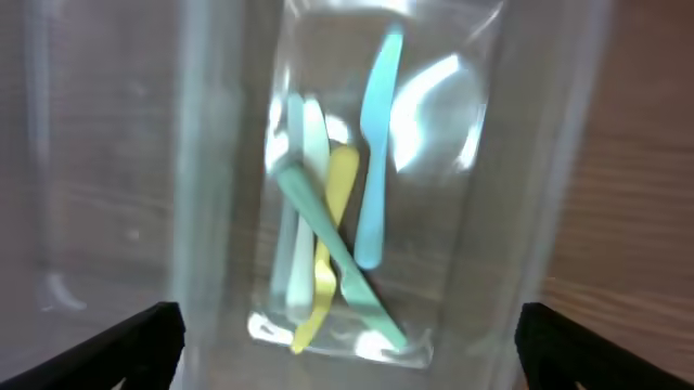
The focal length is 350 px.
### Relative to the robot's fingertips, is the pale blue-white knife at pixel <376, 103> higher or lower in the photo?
The pale blue-white knife at pixel <376, 103> is higher in the photo.

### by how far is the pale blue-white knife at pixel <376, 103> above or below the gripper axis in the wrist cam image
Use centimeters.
About 2.4 cm up.

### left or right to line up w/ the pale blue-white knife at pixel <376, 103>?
Hmm, right.

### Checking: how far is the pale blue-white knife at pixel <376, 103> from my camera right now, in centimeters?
Approximately 25.9 cm.

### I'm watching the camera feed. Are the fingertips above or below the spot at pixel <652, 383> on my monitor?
In the image, the fingertips are above the spot at pixel <652, 383>.

